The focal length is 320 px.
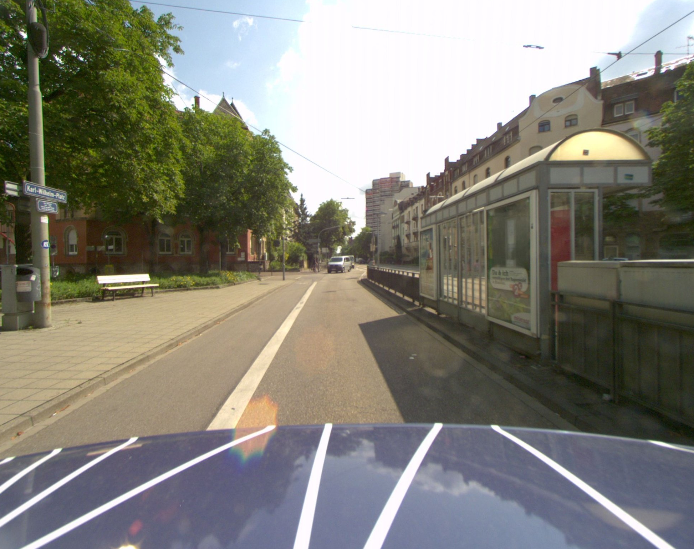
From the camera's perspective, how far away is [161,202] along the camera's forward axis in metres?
12.9

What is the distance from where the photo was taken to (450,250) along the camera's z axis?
714cm

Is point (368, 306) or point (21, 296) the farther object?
point (368, 306)

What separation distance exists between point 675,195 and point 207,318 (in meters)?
25.8

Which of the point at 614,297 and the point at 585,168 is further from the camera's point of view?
the point at 585,168

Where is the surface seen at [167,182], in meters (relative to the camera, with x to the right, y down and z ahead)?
(-8.47, -4.29, 14.59)

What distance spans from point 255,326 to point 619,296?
7136 mm

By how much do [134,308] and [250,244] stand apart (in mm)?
28281

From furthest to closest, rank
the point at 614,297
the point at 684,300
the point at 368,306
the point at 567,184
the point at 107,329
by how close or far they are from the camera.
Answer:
the point at 368,306, the point at 107,329, the point at 567,184, the point at 614,297, the point at 684,300

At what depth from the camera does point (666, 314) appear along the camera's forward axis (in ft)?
9.11

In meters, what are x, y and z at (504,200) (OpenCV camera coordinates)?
(2.31, -1.11, 4.92)

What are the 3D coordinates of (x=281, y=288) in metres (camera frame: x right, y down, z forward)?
(-3.98, 0.81, 19.15)

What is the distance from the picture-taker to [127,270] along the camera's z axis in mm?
29169

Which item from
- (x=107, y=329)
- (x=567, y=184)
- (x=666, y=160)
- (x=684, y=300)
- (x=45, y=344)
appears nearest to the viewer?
(x=684, y=300)

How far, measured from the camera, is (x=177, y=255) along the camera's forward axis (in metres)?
32.6

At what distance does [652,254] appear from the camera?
33.1 metres

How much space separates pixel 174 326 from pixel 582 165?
842cm

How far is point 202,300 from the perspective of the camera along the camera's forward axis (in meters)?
12.4

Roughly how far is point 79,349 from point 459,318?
7.19 m

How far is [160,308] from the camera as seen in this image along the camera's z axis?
10.4 m

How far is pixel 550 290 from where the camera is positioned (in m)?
4.04

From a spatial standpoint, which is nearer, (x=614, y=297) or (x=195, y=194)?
(x=614, y=297)

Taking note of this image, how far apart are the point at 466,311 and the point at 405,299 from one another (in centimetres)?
486
